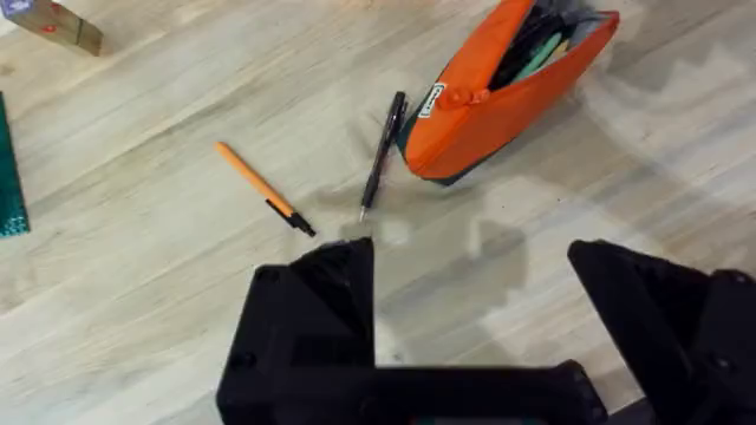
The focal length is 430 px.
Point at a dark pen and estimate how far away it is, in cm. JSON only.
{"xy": [383, 154], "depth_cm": 45.7}
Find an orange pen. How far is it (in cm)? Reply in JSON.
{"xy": [262, 188], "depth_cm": 46.2}
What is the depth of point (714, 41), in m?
0.45
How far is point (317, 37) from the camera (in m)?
0.47
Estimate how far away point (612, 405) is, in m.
0.45
